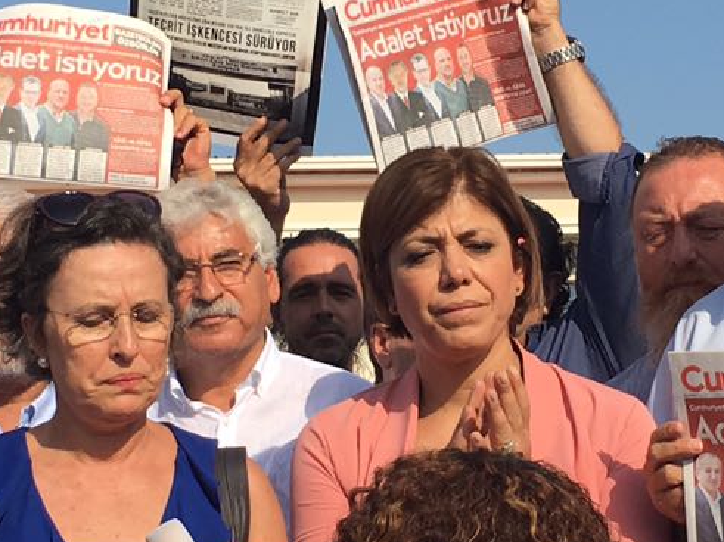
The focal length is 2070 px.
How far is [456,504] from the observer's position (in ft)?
11.6

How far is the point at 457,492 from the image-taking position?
3.54 metres

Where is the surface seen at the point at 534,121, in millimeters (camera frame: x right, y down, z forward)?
(540, -468, 6471)

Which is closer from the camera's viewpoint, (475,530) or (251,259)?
(475,530)

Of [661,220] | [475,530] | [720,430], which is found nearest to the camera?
[475,530]

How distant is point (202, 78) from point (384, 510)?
11.6 ft

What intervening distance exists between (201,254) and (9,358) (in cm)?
106

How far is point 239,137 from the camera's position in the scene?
6874 mm

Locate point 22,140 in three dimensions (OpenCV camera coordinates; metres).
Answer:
(-1.05, -0.40, 6.44)

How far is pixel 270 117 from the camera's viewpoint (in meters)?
6.91

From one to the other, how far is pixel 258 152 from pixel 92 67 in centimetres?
66

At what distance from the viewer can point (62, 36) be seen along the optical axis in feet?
21.3

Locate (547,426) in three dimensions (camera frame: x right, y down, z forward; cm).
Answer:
(42, 35, 468)

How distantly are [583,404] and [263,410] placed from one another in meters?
1.61

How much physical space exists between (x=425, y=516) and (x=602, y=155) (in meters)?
2.67

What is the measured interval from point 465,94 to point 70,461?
2369mm

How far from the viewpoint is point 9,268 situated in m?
4.80

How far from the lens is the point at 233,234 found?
638 centimetres

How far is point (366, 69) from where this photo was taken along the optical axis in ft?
21.7

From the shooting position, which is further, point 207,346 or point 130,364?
point 207,346

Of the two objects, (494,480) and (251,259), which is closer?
(494,480)

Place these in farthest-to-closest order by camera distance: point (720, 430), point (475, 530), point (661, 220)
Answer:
point (661, 220) → point (720, 430) → point (475, 530)

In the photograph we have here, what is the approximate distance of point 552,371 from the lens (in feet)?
15.7
